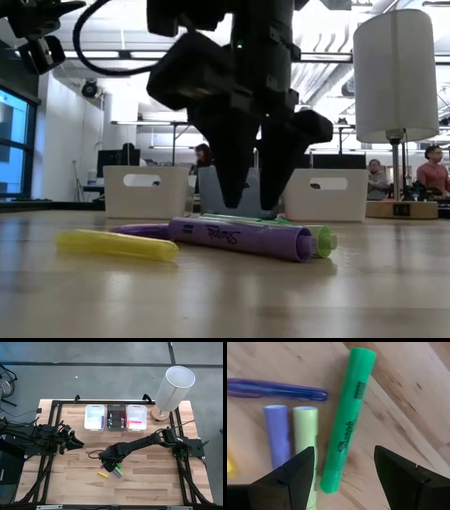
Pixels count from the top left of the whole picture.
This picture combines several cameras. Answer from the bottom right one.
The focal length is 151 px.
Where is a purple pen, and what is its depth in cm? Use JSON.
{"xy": [268, 389], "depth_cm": 11.7}
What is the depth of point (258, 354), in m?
0.116
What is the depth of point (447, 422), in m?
0.125
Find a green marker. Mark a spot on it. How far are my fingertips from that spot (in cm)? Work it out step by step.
Where the fingertips would meet: pixel (346, 451), depth ~ 10.9 cm
Green marker: pixel (346, 422), depth ~ 11.4 cm
Forward = object depth - fingertip depth = 11.4 - 10.9 = 0.5 cm
Right of the fingertips ~ 0.1 cm
Down from the fingertips ~ -2.1 cm
Distance = sqrt(forward**2 + right**2 + down**2) = sqrt(0.5**2 + 0.1**2 + (-2.1)**2) = 2.2 cm
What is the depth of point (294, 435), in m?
0.133
